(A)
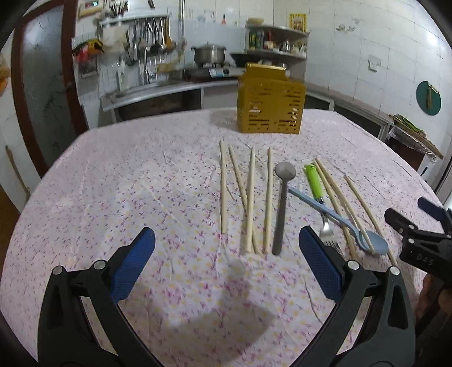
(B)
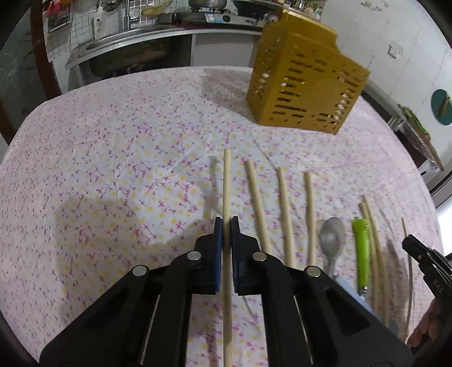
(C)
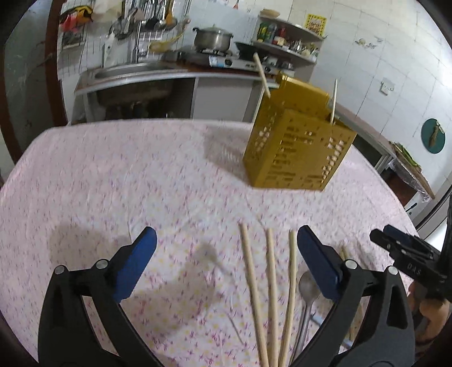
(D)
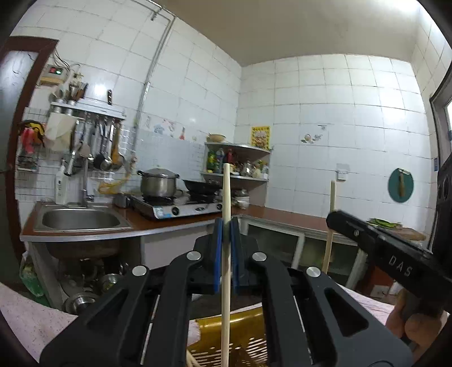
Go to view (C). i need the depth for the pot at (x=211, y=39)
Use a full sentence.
The camera sees the pot at (x=211, y=39) at a depth of 33.4 inches.

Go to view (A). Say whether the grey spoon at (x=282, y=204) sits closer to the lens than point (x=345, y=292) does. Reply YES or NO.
NO

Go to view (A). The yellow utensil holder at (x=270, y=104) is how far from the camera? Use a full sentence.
The distance between the lens and the yellow utensil holder at (x=270, y=104) is 14.1 inches.

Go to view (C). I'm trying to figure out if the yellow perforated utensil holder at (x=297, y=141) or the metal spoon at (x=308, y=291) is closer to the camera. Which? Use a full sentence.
Of the yellow perforated utensil holder at (x=297, y=141) and the metal spoon at (x=308, y=291), the shallower in depth is the metal spoon.

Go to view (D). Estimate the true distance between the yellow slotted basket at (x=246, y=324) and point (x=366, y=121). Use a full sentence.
Measured point to point, the yellow slotted basket at (x=246, y=324) and point (x=366, y=121) are 78.2 inches apart.

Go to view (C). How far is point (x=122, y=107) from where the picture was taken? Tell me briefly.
The range from the camera to point (x=122, y=107) is 28.5 inches.

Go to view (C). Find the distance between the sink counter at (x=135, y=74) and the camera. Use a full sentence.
The camera is separated from the sink counter at (x=135, y=74) by 23.6 inches.

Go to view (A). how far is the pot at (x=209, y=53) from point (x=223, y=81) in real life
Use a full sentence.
Taking depth into account, point (x=223, y=81) and the pot at (x=209, y=53) are 12.1 inches apart.

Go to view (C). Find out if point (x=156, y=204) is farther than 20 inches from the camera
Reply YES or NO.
NO

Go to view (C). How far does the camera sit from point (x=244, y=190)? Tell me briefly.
The depth at point (x=244, y=190) is 10.1 inches.

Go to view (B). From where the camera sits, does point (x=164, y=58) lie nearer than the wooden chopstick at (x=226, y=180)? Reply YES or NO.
NO

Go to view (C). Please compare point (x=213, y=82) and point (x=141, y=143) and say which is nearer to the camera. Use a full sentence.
Between point (x=213, y=82) and point (x=141, y=143), the one more in the foreground is point (x=141, y=143).

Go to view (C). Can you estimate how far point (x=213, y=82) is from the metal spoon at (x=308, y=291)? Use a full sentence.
The estimated distance from point (x=213, y=82) to the metal spoon at (x=308, y=291) is 42.4 inches.

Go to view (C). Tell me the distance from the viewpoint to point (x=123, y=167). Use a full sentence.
From where the picture was taken, point (x=123, y=167) is about 9.2 inches away.

